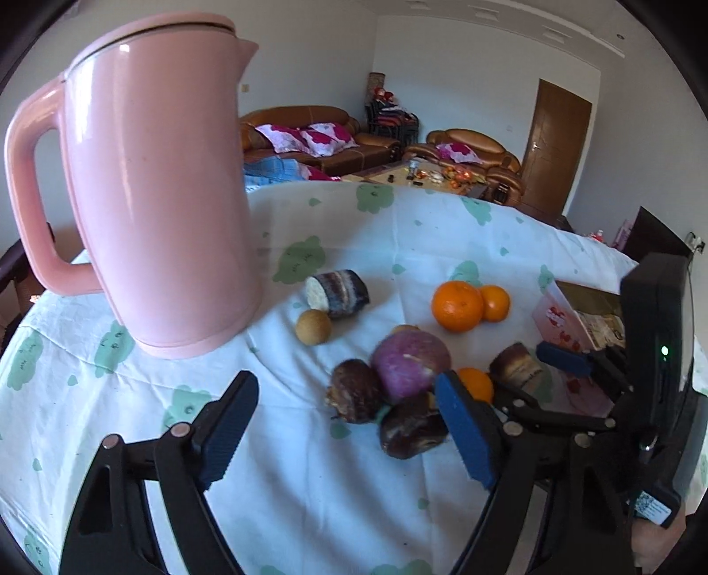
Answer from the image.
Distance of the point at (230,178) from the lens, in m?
Its depth is about 0.154 meters.
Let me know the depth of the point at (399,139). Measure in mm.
It's about 3321 millimeters away.
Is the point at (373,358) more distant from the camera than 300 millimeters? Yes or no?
No
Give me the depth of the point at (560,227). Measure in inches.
Close to 116.6 inches.
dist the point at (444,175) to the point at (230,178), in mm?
Straight line: 2067 millimeters.
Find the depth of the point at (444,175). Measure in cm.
Roughly 182.1 centimeters from the viewpoint.
